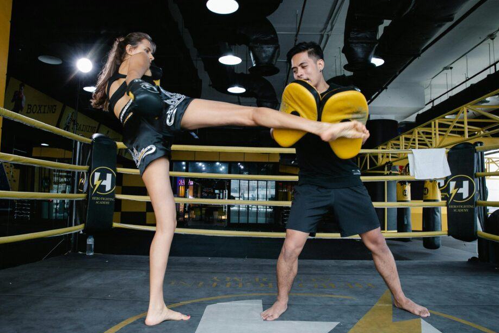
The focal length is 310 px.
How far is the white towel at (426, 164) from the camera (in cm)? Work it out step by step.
Edge pixels: (408, 164), (448, 164)
True size ≈ 31.3 cm
Apparent size = 448 − 408 = 40 px
Distance from the camera = focal length × true size / apparent size = 310 × 31.3 / 40 = 242.6 cm
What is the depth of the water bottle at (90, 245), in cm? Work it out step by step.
Edge pixels: (90, 235), (89, 255)
True size ≈ 16.3 cm
Apparent size = √((90 − 89)² + (255 − 235)²) = 20 px
Distance from the camera = focal length × true size / apparent size = 310 × 16.3 / 20 = 252.7 cm
